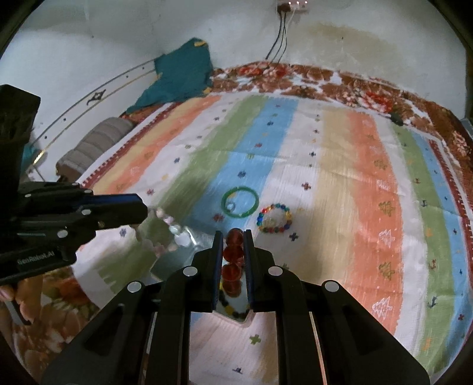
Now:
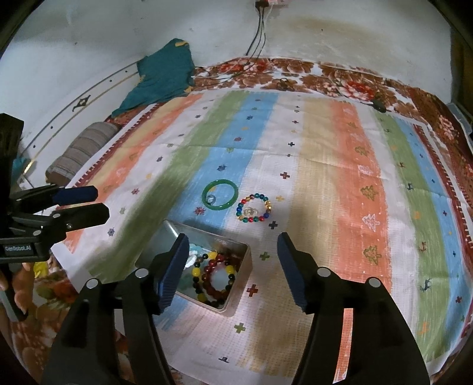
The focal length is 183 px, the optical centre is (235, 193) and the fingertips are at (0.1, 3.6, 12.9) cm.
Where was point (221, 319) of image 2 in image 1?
[237, 330]
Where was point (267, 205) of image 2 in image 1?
[288, 216]
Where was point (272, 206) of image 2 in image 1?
[293, 217]
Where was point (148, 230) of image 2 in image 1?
[163, 234]
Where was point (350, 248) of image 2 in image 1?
[366, 263]
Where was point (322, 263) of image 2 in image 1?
[340, 277]
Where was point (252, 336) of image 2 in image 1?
[267, 348]
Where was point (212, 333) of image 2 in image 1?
[227, 344]
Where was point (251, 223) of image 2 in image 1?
[271, 233]
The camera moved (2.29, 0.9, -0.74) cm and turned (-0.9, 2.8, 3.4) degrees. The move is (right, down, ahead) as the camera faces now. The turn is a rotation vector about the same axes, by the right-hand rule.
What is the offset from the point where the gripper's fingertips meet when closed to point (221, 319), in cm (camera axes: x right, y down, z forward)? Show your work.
In image 1: (237, 330)
Lens distortion: too large to triangulate
Estimated depth ≈ 20.8 cm
Right of the camera ≈ -2.0 cm
Down from the camera ≈ 17.5 cm
Offset = (right, down, depth) - fingertips = (-2.0, 17.5, 20.8) - (0.1, 3.6, 12.9) = (-2.1, 13.9, 7.9) cm
Is that point where the fingertips would close? no
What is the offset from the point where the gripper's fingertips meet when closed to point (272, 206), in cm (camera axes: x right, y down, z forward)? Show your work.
In image 1: (293, 217)
Lens distortion: too large to triangulate
Estimated depth ≈ 32.3 cm
Right of the camera = (x - centre x) × depth / focal length = (272 - 235) × 32.3 / 183 = 6.5 cm
Down from the camera = (y - centre y) × depth / focal length = (206 - 193) × 32.3 / 183 = 2.3 cm
Offset = (right, down, depth) - fingertips = (6.5, 2.3, 32.3) - (0.1, 3.6, 12.9) = (6.4, -1.3, 19.4) cm
Is that point where the fingertips would close? no
